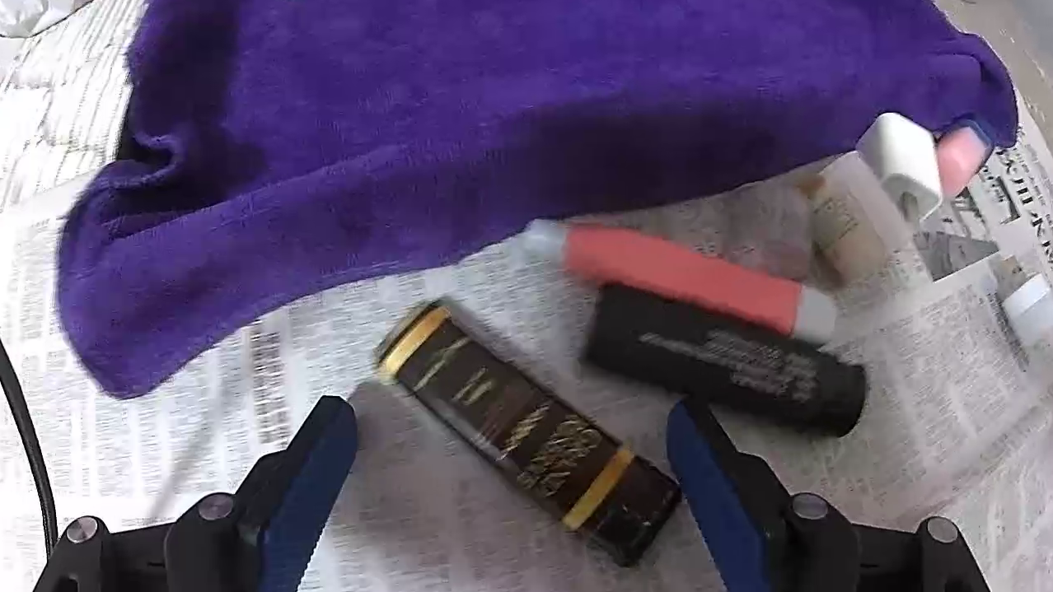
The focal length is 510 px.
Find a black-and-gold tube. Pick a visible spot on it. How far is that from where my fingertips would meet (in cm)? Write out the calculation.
Where the fingertips would meet: at (508, 403), depth ≈ 13.1 cm
Black-and-gold tube: at (531, 428), depth ≈ 10.7 cm
Forward = object depth − fingertip depth = 10.7 − 13.1 = -2.4 cm
Right of the fingertips ≈ 0.5 cm
Down from the fingertips ≈ 0.0 cm
Distance = √(forward² + right² + down²) = √((-2.4)² + 0.5² + 0.0²) = 2.5 cm
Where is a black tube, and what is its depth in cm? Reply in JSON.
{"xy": [724, 359], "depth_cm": 11.3}
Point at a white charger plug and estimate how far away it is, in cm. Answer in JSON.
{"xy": [900, 160], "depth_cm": 12.3}
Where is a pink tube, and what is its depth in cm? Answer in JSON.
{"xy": [691, 277], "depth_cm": 12.2}
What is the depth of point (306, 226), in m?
0.110
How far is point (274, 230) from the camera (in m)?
0.107
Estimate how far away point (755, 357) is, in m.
0.113
